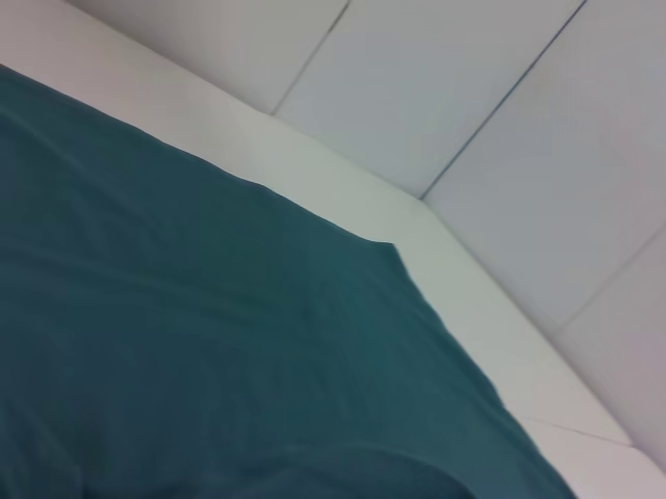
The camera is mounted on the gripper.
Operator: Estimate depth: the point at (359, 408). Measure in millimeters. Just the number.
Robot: 441
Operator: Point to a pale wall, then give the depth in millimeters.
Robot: (468, 84), 1140mm
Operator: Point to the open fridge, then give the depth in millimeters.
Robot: can't see any open fridge
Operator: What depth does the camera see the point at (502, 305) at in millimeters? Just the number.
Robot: 985
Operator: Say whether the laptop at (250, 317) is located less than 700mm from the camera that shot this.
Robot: no laptop in view
